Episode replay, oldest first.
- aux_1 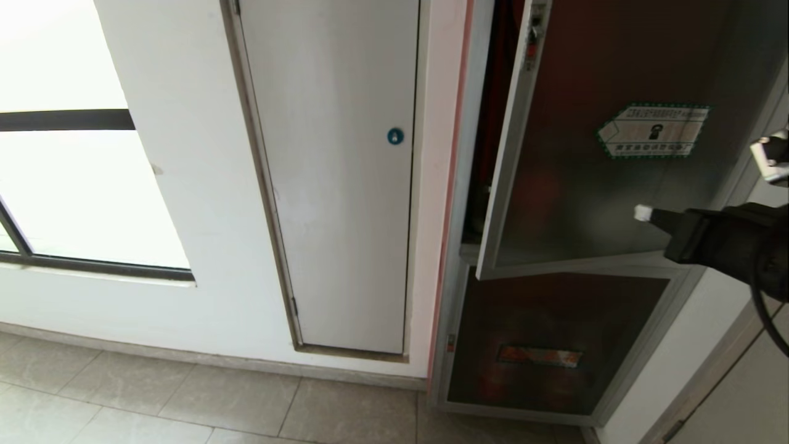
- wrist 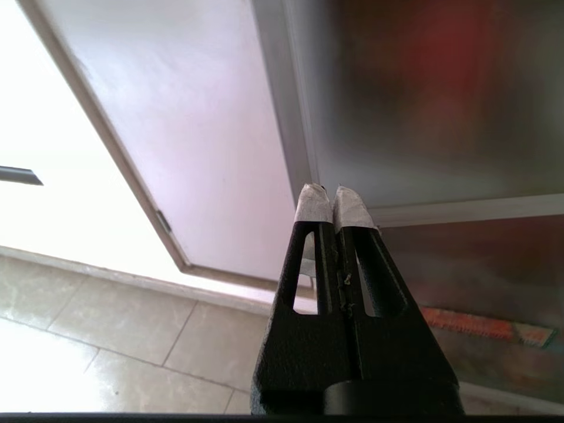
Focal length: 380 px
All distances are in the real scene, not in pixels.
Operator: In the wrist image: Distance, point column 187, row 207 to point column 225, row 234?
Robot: 15 centimeters
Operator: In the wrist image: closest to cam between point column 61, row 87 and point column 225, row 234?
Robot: point column 61, row 87
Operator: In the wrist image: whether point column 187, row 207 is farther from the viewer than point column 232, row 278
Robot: nope
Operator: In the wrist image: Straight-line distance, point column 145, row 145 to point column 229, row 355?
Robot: 82 centimeters
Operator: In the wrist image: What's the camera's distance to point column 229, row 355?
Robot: 143 centimeters
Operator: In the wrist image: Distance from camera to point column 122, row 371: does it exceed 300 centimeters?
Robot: nope
